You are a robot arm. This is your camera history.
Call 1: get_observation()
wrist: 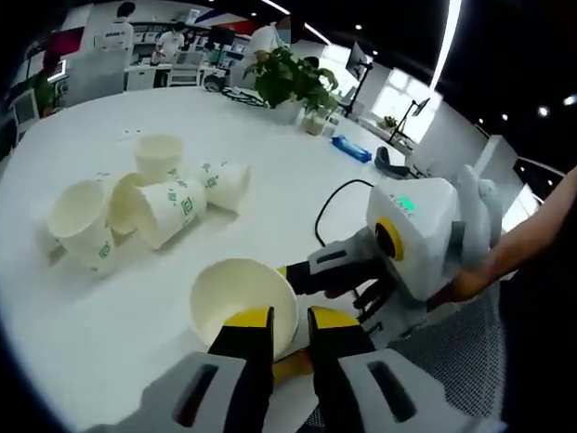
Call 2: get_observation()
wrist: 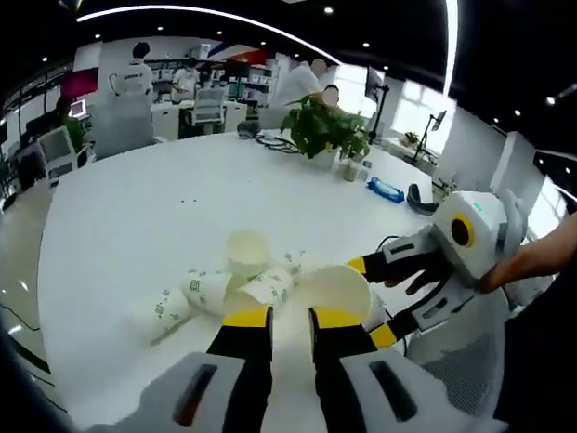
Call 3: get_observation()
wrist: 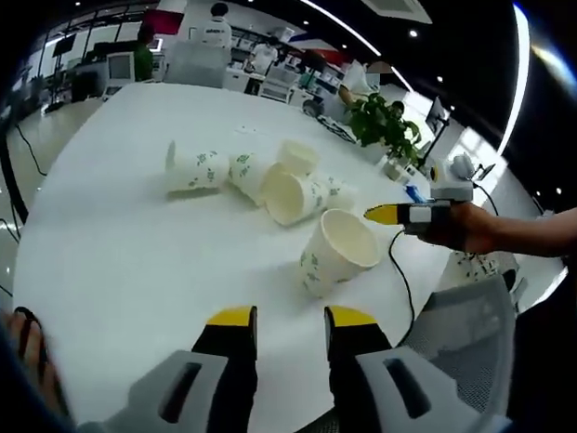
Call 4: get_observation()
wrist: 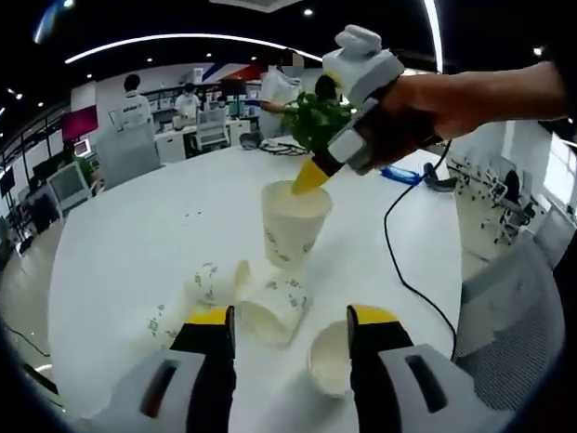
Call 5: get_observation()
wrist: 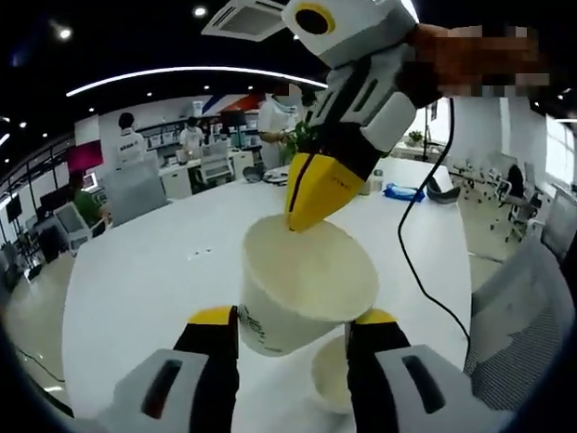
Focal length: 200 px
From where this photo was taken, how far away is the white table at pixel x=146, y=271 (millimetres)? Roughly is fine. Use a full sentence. The depth at the white table at pixel x=146, y=271 is 401 millimeters.
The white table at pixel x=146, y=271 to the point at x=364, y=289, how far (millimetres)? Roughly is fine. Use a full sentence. Between the white table at pixel x=146, y=271 and the point at x=364, y=289, the distance is 527 millimeters.
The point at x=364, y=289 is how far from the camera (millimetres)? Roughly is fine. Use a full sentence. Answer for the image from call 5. Seen from the camera, the point at x=364, y=289 lies at a depth of 88 millimeters.
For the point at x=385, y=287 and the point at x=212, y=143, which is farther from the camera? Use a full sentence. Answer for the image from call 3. Comparing the point at x=385, y=287 with the point at x=212, y=143, the object at greater depth is the point at x=212, y=143.
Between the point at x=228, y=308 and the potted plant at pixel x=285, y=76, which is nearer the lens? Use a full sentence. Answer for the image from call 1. Out of the potted plant at pixel x=285, y=76 and the point at x=228, y=308, closest to the camera is the point at x=228, y=308.
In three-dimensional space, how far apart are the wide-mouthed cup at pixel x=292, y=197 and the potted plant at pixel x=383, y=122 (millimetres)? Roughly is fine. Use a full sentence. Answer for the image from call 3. A string stretched from the wide-mouthed cup at pixel x=292, y=197 to the potted plant at pixel x=383, y=122 would measure 656 millimeters.
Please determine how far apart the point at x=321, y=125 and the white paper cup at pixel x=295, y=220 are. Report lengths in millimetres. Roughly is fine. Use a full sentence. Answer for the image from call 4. The segment joining the point at x=321, y=125 and the white paper cup at pixel x=295, y=220 has a length of 596 millimeters.
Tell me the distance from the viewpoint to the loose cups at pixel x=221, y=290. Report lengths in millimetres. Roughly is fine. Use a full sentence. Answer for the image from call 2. The camera sees the loose cups at pixel x=221, y=290 at a depth of 235 millimeters.
